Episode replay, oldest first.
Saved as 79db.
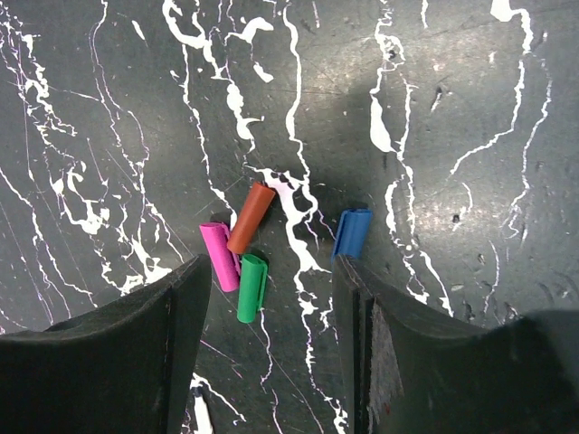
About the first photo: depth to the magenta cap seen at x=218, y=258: 0.20 metres
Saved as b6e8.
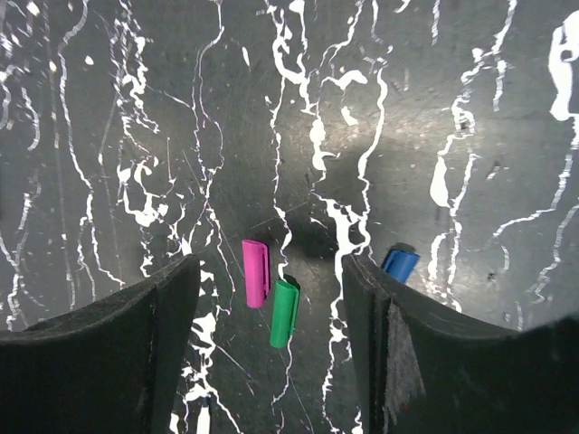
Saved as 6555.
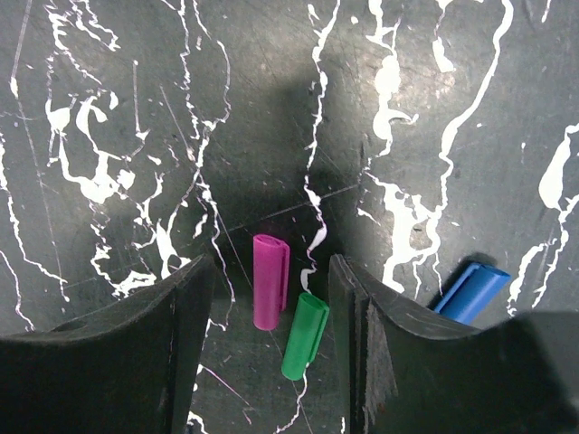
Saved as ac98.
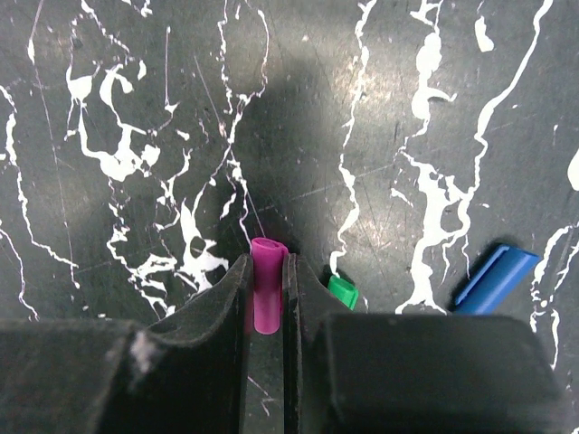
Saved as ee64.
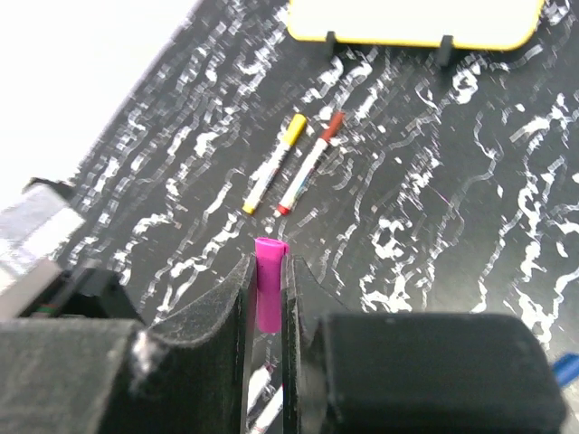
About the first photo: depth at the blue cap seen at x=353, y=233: 0.18 metres
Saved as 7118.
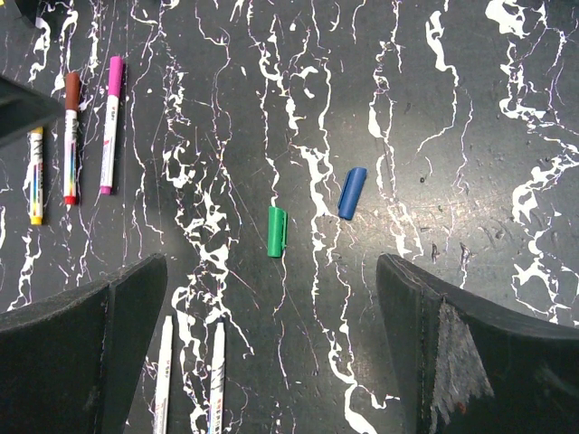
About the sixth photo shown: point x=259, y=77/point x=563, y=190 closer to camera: point x=563, y=190
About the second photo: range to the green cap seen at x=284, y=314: 0.22 metres
